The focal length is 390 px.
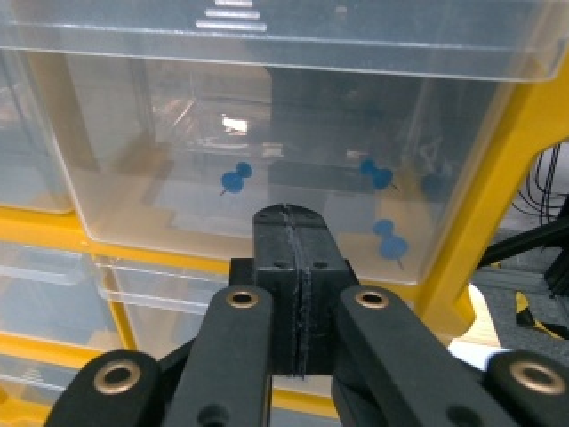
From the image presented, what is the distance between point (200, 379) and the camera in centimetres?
5.3

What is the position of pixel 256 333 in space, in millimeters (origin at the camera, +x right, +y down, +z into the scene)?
(-5, 20, 63)

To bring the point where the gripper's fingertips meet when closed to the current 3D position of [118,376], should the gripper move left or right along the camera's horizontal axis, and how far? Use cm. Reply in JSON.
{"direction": "left", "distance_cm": 2.4}

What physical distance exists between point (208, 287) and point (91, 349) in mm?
106

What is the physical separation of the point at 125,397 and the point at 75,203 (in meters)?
0.10

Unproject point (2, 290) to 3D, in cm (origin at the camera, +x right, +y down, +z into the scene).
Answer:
(-13.6, 3.7, 17.4)

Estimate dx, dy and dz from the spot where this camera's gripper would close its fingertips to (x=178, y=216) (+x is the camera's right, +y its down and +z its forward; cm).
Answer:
(-3.4, -0.6, 1.2)

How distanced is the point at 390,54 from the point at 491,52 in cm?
1.9

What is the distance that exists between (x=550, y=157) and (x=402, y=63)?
1.76m

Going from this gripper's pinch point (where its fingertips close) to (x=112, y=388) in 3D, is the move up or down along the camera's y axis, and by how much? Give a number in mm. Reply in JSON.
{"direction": "down", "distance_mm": 19}

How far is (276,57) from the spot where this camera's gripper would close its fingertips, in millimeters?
51

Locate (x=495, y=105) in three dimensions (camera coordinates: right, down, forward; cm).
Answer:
(5.0, -2.6, 9.6)

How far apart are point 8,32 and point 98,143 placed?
0.04m

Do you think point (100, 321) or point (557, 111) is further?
point (100, 321)

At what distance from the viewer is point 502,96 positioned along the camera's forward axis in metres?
0.09

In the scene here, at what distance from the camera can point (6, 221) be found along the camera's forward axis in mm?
137

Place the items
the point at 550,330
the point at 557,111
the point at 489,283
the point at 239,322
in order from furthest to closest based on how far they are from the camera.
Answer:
the point at 489,283 > the point at 550,330 > the point at 557,111 > the point at 239,322

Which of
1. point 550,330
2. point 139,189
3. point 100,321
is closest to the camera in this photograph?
point 139,189

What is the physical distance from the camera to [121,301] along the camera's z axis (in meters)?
0.15

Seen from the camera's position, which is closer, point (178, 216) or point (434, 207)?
point (434, 207)

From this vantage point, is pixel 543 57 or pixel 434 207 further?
pixel 434 207

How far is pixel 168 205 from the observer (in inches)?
4.78

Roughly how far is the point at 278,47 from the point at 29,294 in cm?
16.8

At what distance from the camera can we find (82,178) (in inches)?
4.91

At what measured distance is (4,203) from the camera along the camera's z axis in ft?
0.45

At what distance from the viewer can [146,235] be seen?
0.14 metres

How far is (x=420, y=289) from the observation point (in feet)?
0.37
